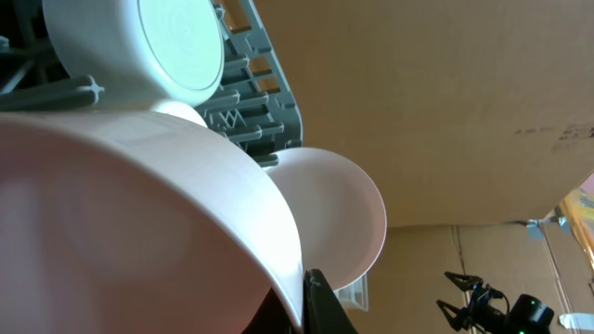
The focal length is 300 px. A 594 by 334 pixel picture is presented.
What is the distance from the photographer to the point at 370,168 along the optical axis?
2.902ft

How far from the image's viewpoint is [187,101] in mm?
204

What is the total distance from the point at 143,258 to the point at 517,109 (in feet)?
2.35

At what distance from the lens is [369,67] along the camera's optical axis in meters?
0.57

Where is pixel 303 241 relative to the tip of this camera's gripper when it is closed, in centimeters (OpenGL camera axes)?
(0.8, -5.1, -25.0)

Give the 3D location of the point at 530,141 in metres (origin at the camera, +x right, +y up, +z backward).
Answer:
(0.536, 0.061, -0.687)

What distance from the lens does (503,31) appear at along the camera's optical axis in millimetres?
467

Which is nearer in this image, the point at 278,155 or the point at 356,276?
the point at 356,276

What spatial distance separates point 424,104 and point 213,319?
62.0 centimetres

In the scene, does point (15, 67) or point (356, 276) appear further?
point (356, 276)

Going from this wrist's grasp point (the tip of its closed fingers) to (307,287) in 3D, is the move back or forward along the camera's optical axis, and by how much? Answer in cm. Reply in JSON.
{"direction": "back", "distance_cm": 2.2}

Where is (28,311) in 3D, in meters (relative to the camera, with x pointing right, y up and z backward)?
(-0.102, -0.054, -0.113)

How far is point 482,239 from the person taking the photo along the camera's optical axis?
122.5cm

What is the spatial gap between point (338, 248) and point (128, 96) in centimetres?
25.2

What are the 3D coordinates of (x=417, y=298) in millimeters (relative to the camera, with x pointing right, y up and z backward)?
(474, -518, -1190)

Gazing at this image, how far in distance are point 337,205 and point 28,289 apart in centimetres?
29.7

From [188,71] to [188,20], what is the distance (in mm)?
35

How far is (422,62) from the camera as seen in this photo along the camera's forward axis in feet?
1.77

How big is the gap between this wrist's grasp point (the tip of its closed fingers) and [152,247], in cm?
6.9

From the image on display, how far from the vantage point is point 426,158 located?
80.6 centimetres

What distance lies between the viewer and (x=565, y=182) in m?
0.81

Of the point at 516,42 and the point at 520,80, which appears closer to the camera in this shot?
the point at 516,42

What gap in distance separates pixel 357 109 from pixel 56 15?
58.3 cm

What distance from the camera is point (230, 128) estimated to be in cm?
40.9

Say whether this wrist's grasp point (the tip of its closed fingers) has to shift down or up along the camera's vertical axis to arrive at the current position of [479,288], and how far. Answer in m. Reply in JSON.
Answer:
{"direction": "down", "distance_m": 0.273}

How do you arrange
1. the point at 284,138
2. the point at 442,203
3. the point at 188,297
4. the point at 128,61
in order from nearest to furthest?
1. the point at 188,297
2. the point at 128,61
3. the point at 284,138
4. the point at 442,203

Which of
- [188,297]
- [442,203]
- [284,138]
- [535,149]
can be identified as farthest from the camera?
[442,203]
